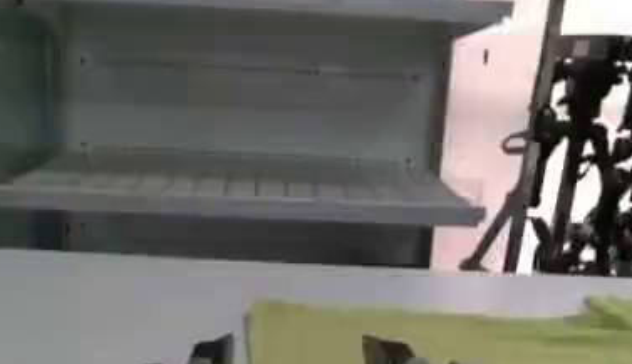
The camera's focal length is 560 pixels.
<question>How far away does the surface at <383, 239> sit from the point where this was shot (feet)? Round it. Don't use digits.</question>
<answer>Five feet</answer>
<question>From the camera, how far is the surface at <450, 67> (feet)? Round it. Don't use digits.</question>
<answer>Four feet</answer>
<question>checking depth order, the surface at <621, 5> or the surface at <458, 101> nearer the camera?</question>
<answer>The surface at <458, 101></answer>
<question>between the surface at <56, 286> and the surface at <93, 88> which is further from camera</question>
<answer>The surface at <93, 88></answer>
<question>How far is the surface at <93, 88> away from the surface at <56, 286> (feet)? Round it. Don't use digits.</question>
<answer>Three feet</answer>
